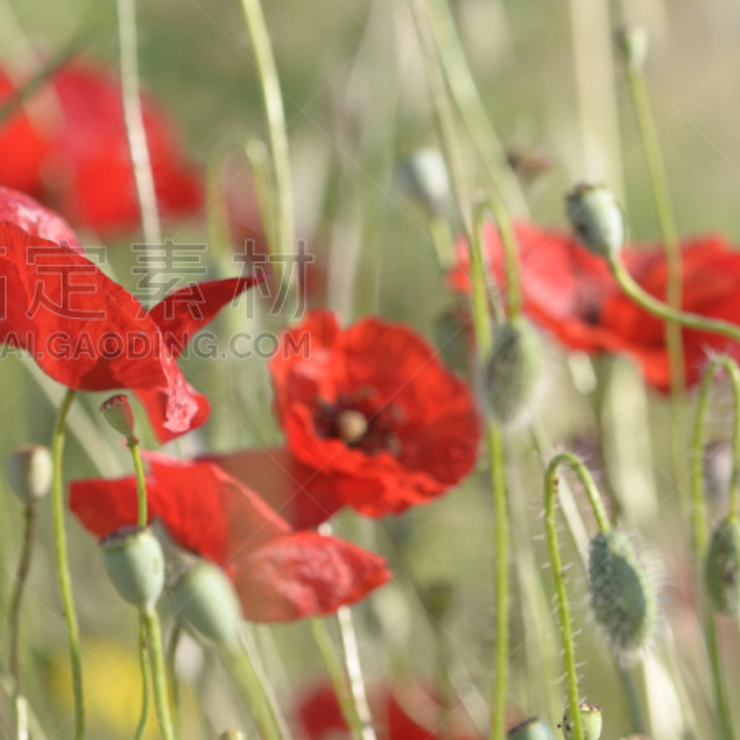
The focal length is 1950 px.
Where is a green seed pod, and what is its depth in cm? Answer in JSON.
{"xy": [620, 594], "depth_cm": 28.2}
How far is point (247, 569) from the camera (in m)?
0.30
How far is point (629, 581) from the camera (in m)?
0.28
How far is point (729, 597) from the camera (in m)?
0.29
